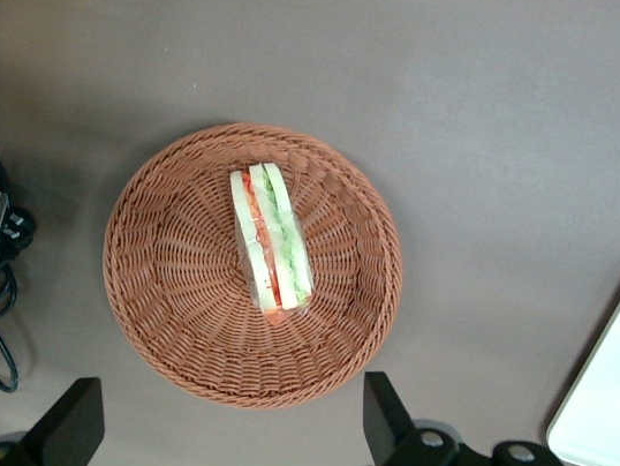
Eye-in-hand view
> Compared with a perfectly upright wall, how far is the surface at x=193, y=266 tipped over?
86 deg.
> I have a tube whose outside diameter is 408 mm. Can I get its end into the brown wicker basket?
No.
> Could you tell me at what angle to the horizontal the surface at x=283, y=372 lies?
58 deg.
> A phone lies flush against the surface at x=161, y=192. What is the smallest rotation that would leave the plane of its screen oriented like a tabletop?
61 deg.
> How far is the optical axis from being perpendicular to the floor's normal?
75 deg.
